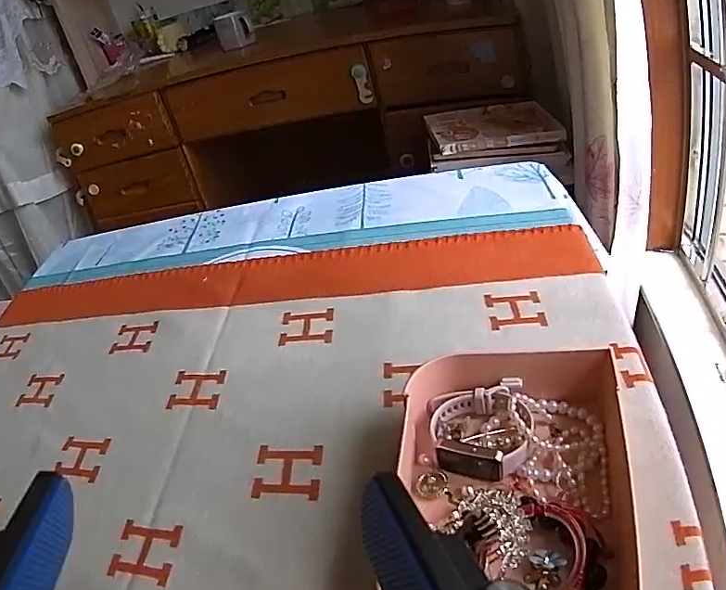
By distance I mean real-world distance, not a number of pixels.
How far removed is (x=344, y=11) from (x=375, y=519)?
62.38 inches

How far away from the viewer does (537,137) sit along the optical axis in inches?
37.78

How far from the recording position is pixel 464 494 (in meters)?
0.316

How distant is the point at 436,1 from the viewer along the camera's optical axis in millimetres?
1313

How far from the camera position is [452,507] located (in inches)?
12.35

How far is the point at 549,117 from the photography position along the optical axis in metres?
1.013

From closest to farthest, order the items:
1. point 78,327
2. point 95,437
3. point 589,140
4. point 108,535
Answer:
point 108,535, point 95,437, point 78,327, point 589,140

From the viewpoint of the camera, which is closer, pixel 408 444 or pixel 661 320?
pixel 408 444

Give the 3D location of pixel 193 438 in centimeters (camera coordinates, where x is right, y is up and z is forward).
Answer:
(-12.2, -10.5, 39.2)

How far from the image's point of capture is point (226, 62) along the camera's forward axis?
1.193m

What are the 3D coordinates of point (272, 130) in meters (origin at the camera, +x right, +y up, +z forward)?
(-0.236, 0.456, 1.511)

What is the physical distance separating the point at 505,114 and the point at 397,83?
26.7 cm

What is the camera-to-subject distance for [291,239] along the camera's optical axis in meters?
0.604

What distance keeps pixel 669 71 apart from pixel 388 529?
3.309 ft

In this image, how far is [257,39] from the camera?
1357 millimetres

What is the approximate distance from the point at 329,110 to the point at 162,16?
0.794 m

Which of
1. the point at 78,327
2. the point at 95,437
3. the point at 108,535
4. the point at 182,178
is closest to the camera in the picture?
the point at 108,535

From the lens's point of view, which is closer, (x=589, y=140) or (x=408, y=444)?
(x=408, y=444)

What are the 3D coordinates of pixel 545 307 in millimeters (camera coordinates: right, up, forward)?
(149, -8, 442)

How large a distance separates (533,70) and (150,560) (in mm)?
1179

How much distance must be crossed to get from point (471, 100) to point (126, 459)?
1.067m

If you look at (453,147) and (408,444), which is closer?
(408,444)

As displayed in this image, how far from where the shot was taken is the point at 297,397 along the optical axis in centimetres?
41.1
